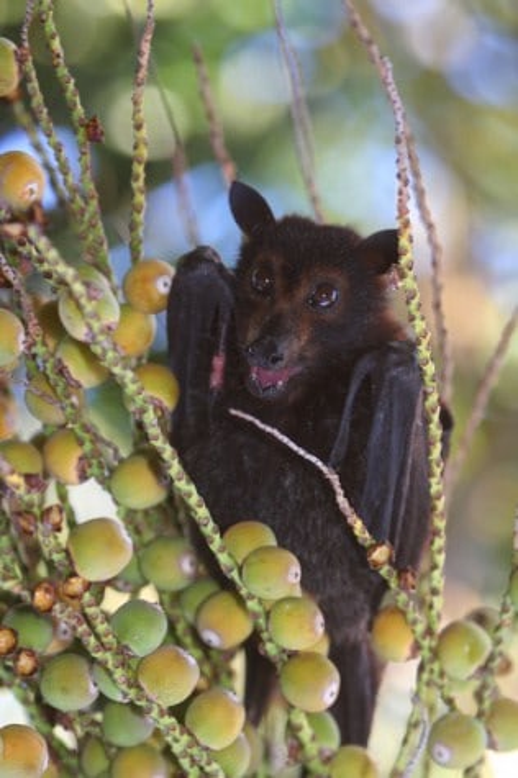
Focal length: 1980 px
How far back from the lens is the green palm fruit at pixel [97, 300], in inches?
About 28.3 inches.

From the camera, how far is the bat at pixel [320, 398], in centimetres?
It's 81.7 centimetres away.

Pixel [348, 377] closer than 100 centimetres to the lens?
yes

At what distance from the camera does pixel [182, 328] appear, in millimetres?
Roughly 838 millimetres from the viewpoint.

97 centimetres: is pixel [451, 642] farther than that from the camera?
no

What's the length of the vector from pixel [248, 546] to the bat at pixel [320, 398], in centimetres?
I'd say 9.3 centimetres.

